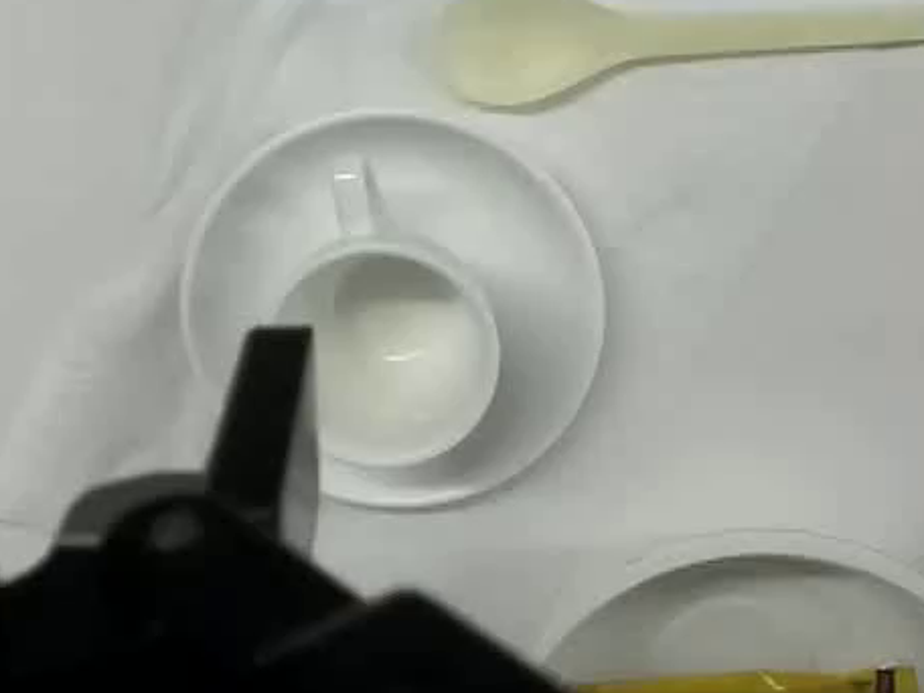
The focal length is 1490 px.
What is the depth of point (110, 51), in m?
0.431
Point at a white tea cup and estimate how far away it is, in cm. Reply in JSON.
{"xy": [392, 306], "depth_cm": 43.9}
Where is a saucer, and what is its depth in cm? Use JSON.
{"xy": [473, 195], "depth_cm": 43.2}
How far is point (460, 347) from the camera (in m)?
0.437
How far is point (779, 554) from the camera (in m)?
0.444
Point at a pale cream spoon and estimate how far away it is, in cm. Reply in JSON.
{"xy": [535, 37], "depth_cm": 42.0}
